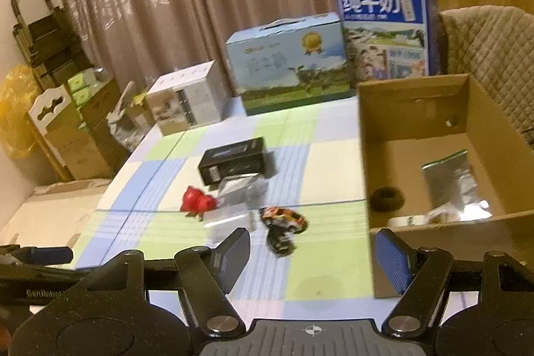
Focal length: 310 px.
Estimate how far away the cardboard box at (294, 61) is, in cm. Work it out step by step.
True size ≈ 27.6 cm
Edge pixels: (232, 73), (344, 52)
Size in the image = √((344 - 232)² + (73 - 52)²) = 114 px
Distance from the camera = focal length × true size / size in the image = 310 × 27.6 / 114 = 75.1 cm
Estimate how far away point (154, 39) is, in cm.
160.3
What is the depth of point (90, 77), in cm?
131.0
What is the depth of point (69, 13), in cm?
146.9
